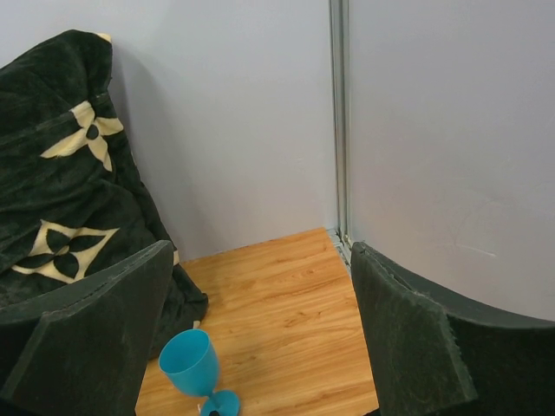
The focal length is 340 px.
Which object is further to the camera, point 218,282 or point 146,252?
point 218,282

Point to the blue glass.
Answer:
(189, 365)

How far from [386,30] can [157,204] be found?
0.611 m

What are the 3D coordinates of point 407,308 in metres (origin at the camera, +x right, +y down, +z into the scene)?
(0.035, 0.027, 0.088)

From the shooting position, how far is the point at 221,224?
2.938 feet

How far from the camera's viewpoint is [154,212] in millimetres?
685

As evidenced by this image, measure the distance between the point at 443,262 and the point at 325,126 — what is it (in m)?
0.417

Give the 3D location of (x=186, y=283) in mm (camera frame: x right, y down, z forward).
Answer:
(-190, 169, 728)

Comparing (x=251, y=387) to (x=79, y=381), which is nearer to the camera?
(x=79, y=381)

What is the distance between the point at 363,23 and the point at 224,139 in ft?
1.197

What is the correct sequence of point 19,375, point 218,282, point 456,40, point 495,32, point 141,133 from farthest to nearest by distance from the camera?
point 218,282 > point 141,133 > point 456,40 > point 495,32 > point 19,375

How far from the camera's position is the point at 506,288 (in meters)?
0.390

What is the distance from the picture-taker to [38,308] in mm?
76

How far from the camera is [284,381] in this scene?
63.6 cm

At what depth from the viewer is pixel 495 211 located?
0.379m

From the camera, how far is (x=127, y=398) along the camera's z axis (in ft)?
0.343

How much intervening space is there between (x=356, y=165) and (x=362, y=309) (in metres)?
0.673

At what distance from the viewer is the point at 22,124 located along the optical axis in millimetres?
484
